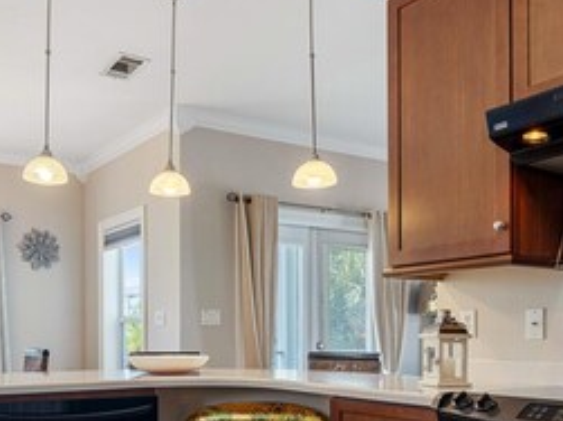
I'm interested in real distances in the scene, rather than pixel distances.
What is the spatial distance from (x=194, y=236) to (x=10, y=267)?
2045mm

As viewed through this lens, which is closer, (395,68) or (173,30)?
(395,68)

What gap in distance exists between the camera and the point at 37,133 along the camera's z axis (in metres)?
5.76

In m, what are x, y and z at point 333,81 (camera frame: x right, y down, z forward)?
(0.32, -0.85, 4.92)

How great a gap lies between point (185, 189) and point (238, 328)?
2144mm

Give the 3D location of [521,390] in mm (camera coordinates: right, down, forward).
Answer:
(762, 586, 2258)

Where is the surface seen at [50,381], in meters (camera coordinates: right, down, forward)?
(-0.96, 0.71, 2.73)

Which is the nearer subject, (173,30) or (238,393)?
(238,393)

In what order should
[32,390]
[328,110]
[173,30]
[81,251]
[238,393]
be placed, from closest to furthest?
[32,390], [238,393], [173,30], [328,110], [81,251]

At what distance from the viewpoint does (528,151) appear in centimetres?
242

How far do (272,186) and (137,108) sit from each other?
4.13 ft

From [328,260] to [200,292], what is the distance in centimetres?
149

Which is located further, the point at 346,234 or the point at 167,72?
the point at 346,234

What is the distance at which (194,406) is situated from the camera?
320 cm

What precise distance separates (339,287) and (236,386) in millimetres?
3440

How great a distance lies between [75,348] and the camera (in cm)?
640

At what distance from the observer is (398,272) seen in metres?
2.91

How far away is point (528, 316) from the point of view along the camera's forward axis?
9.09ft

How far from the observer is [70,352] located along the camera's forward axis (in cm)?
636

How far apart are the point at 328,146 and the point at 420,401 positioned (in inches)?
165

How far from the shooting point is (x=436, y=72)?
279 cm

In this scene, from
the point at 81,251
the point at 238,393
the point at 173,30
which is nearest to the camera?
the point at 238,393

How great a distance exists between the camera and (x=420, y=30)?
9.44 feet
